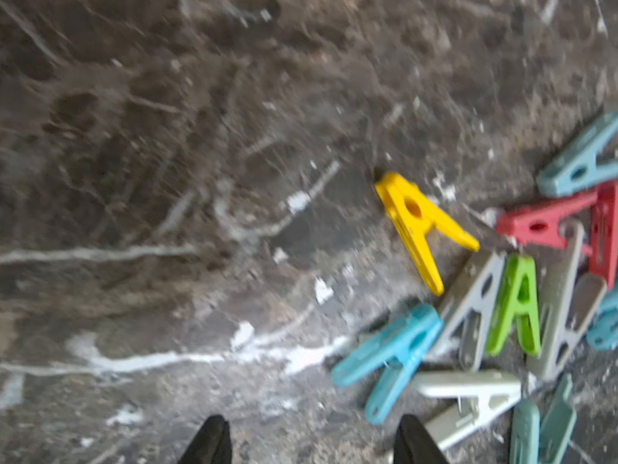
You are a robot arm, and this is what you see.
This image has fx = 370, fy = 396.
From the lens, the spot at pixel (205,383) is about 15.9 cm away.
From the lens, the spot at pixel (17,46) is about 12.6 cm away.
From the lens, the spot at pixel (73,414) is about 14.6 cm away.
